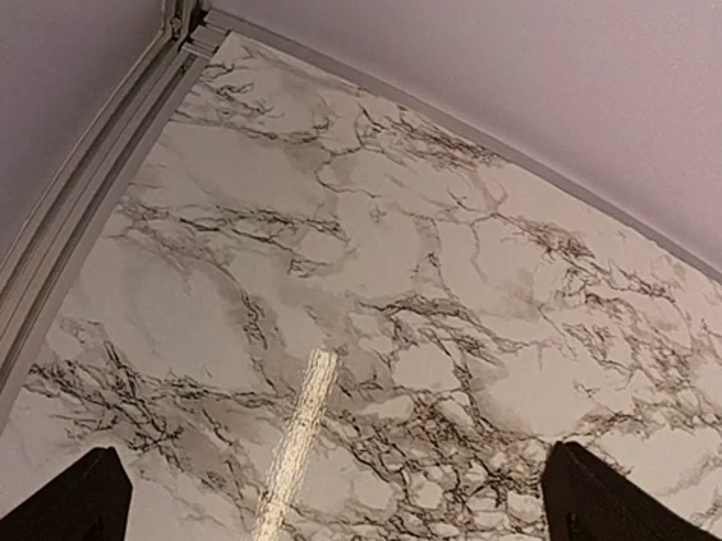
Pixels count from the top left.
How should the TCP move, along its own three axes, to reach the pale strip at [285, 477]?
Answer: 3.3 cm left, 20.2 cm down, 15.2 cm forward
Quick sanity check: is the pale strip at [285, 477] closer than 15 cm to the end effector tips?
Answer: no
